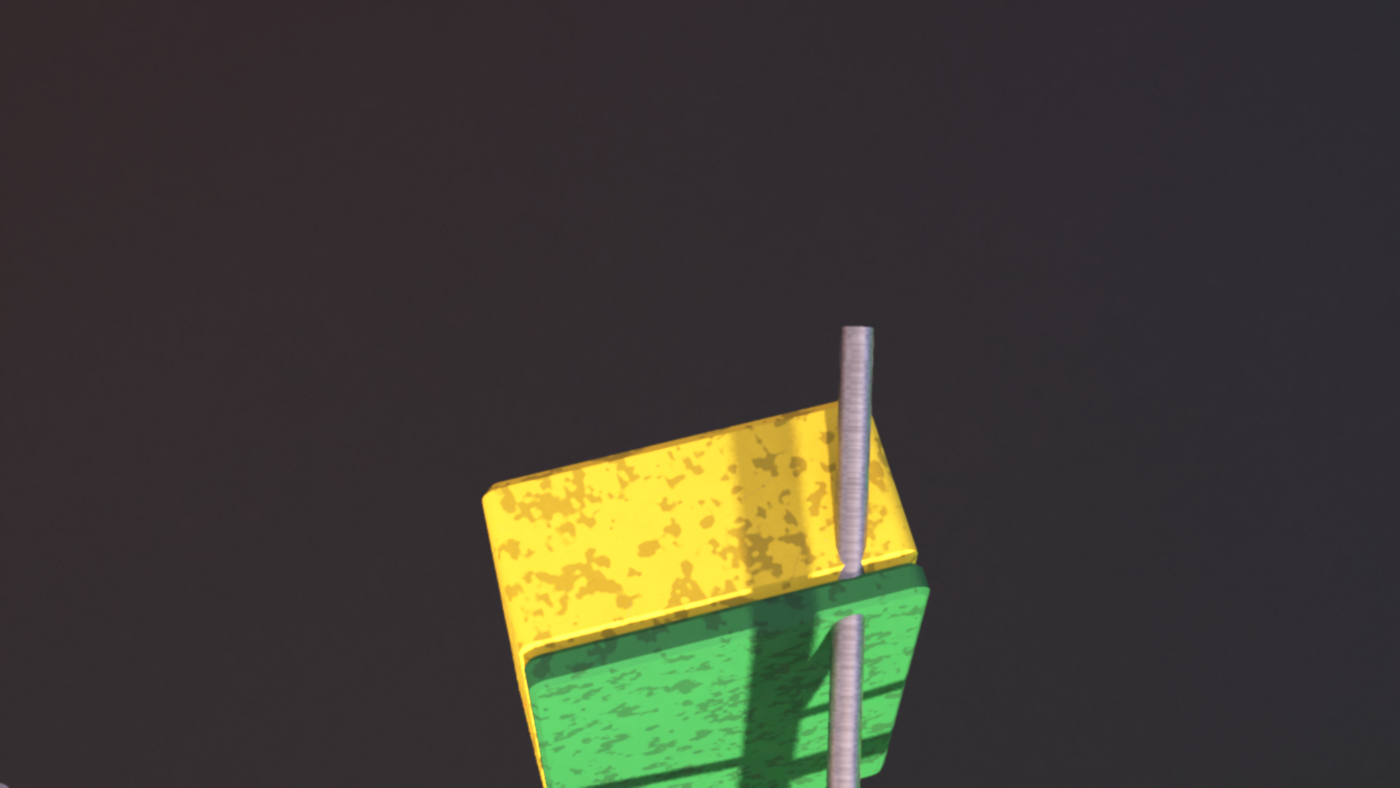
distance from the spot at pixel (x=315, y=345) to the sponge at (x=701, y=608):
1.34 metres
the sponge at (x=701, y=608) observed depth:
0.39 metres
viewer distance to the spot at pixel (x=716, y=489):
0.40 metres
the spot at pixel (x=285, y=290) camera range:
1.72 metres
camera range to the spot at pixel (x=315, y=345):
1.70 metres
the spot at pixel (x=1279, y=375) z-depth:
1.70 metres
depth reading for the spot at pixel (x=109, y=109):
1.79 metres
